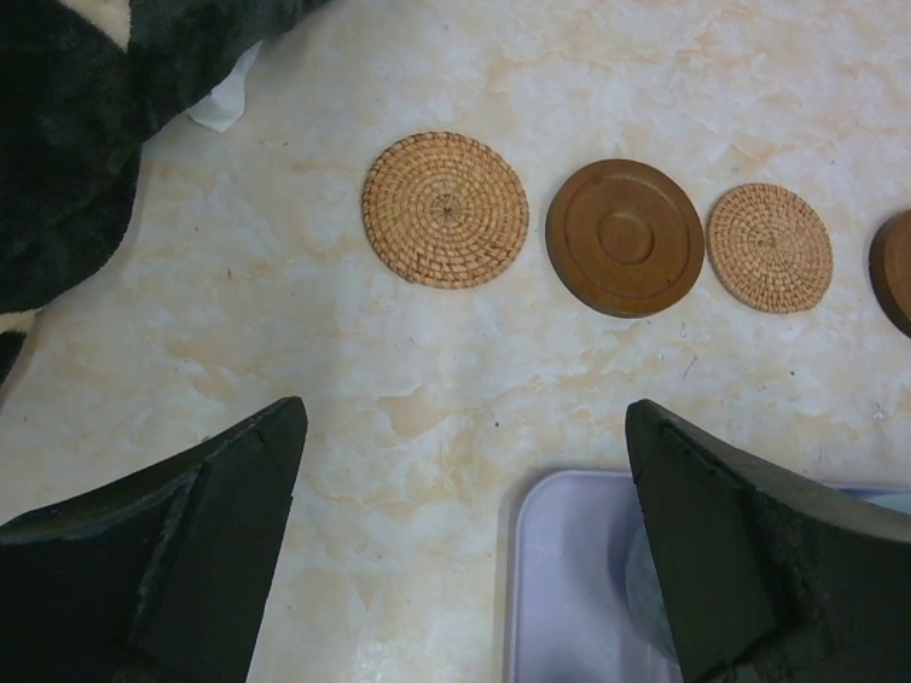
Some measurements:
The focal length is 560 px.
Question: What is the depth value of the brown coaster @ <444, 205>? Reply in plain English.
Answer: Depth: 13.9in.

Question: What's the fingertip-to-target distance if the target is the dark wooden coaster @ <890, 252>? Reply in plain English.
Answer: Estimated at 16.0in.

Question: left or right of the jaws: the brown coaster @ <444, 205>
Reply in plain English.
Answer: Looks like left.

